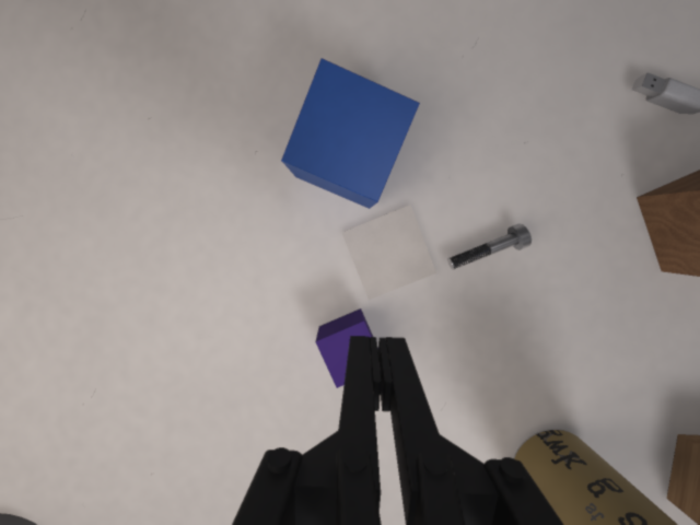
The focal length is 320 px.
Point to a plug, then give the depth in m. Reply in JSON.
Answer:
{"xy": [668, 93], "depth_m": 0.183}

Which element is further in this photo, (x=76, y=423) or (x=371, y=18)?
(x=76, y=423)

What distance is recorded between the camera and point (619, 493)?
0.521 ft

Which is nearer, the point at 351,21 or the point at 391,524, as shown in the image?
the point at 351,21

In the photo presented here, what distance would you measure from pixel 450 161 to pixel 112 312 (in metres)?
0.228

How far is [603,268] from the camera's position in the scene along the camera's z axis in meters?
0.205

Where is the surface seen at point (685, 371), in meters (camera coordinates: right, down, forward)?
(0.222, 0.072, 0.213)

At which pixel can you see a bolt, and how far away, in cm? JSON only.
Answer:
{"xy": [514, 238], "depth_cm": 19.0}

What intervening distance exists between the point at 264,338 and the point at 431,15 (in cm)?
21.7

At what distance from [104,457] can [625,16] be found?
0.421m

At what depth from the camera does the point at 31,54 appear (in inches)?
7.23

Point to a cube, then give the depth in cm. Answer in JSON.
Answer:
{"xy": [348, 135], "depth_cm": 14.6}

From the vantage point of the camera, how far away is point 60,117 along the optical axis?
0.615 feet

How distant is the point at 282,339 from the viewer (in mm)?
204

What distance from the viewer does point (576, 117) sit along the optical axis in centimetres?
19.5

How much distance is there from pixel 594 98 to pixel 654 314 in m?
0.142

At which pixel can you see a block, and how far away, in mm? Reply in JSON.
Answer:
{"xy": [338, 341], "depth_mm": 175}

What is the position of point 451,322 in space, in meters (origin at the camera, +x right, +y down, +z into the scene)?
(0.065, 0.038, 0.206)

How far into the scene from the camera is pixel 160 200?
19.4cm

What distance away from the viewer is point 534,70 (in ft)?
0.628
